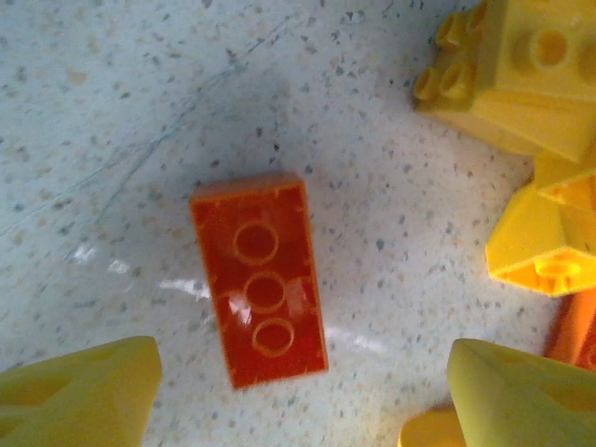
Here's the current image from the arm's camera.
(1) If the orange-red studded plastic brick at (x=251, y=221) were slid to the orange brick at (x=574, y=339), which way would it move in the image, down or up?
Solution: down
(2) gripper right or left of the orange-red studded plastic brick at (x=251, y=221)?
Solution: right
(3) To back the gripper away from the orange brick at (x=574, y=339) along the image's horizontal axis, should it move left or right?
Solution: left
